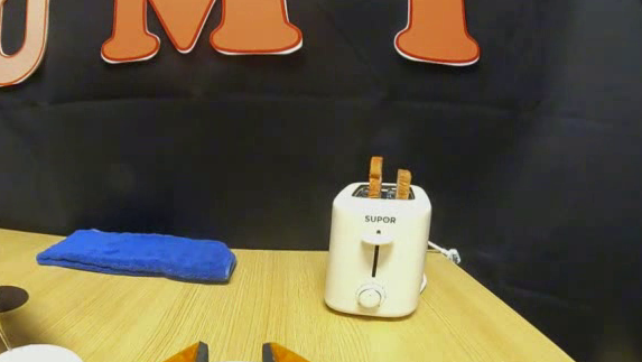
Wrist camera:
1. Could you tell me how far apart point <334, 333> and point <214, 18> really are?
59.1 centimeters.
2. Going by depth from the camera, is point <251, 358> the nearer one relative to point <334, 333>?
Yes.
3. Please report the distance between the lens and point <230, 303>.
47.2 centimeters.
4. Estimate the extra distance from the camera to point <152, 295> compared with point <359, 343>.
9.6 centimeters.
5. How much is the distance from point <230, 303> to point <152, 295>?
12.3 centimeters.
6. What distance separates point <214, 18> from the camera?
55.6 centimeters.
